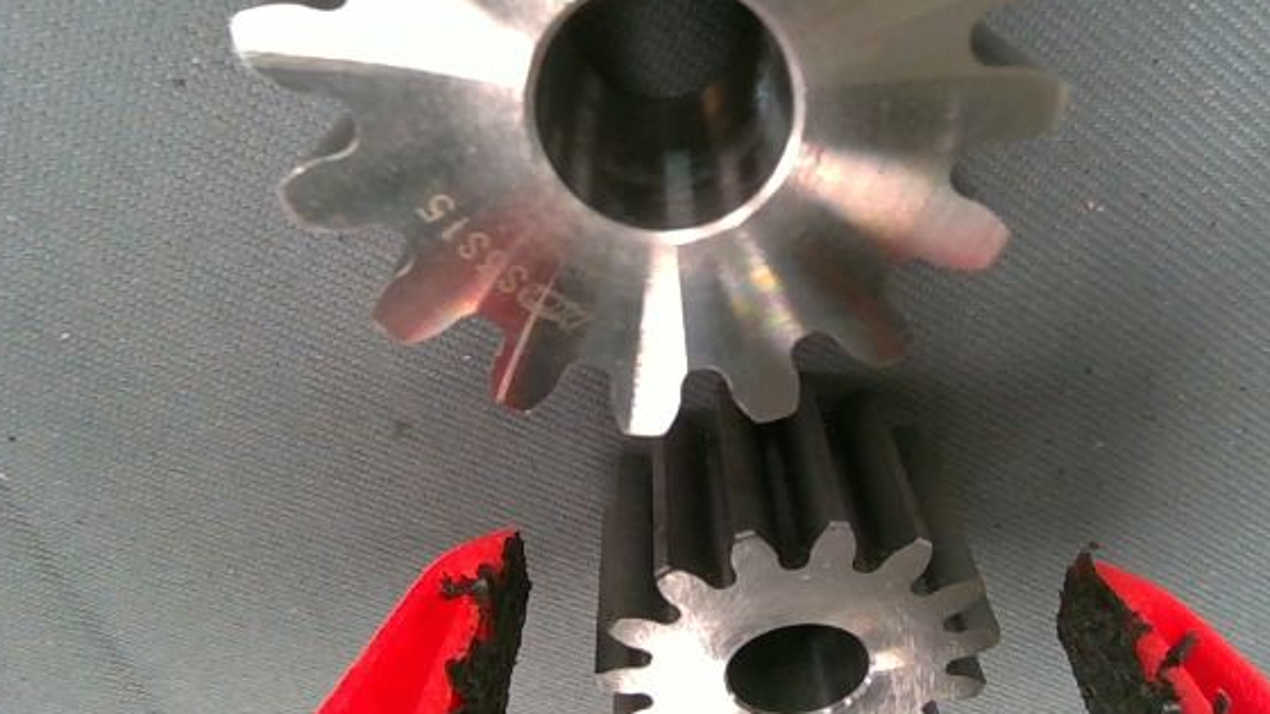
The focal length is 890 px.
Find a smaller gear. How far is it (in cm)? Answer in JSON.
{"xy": [794, 606], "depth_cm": 8.9}
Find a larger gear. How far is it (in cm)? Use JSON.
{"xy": [658, 62], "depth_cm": 8.3}
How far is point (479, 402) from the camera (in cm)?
10.3
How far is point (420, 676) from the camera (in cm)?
7.1
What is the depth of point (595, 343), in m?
0.065
